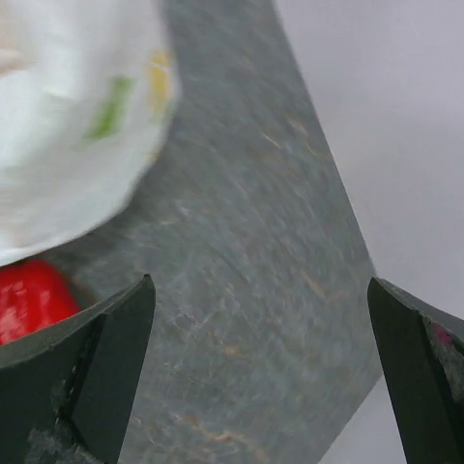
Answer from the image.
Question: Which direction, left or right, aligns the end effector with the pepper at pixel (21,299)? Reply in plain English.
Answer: Looks like left.

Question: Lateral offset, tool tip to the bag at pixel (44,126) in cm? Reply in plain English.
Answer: That's 14.5 cm to the left.

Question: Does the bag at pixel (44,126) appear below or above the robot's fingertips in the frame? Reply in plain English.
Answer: The bag at pixel (44,126) appears above the robot's fingertips in the frame.

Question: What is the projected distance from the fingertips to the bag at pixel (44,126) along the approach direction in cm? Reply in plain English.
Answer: Still 13.7 cm.

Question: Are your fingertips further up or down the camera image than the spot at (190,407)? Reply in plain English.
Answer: The fingertips are further up in the camera image.

